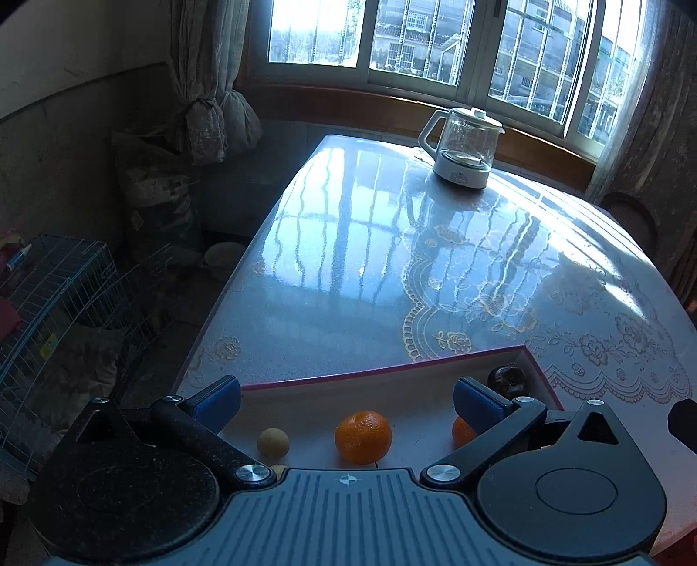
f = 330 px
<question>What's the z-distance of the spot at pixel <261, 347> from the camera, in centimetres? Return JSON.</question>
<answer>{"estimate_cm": 30.3}</answer>
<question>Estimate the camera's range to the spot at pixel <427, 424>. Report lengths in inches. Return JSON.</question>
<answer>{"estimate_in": 10.2}</answer>
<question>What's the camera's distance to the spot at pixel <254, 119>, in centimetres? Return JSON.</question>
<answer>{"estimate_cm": 111.2}</answer>
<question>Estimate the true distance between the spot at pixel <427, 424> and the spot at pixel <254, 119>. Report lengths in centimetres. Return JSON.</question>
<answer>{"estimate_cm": 126.6}</answer>
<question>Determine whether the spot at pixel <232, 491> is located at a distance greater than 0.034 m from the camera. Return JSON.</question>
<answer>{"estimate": true}</answer>
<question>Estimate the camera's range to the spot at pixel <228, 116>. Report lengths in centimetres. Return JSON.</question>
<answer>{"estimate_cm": 102.4}</answer>
